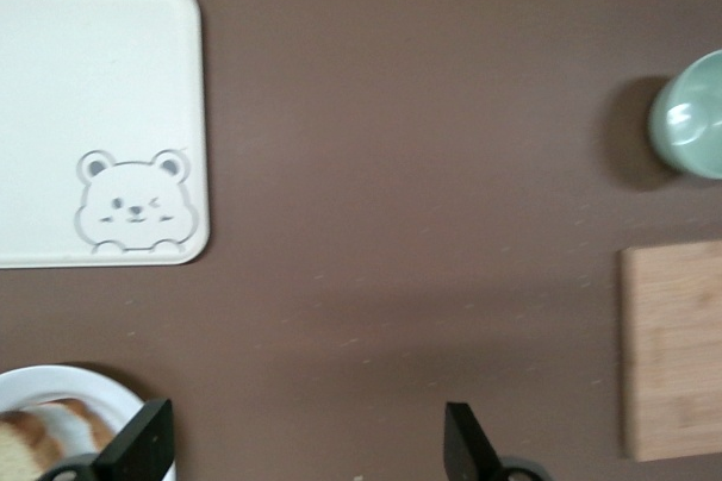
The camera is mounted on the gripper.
- measured depth of the tray at [82, 148]: 44 centimeters
- sideways offset of the tray at [82, 148] from fingertips: Left 24 centimeters
- vertical aim offset for the tray at [82, 148], gripper frame: Up 12 centimeters
